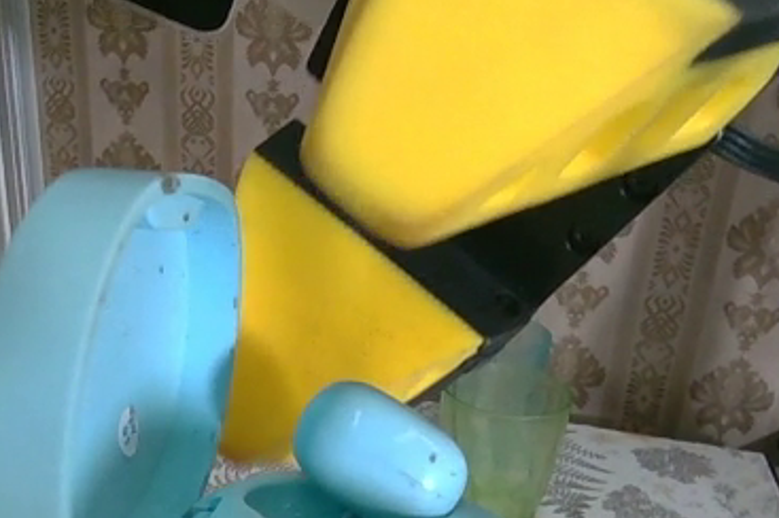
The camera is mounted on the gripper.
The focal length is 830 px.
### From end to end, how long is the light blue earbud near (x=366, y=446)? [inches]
0.8 in

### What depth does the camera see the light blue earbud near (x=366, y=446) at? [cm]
9.1 cm

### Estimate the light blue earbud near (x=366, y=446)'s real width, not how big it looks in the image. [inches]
0.5 in

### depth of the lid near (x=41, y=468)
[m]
0.058 m

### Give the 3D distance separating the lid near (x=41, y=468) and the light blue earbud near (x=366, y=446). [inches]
1.6 in

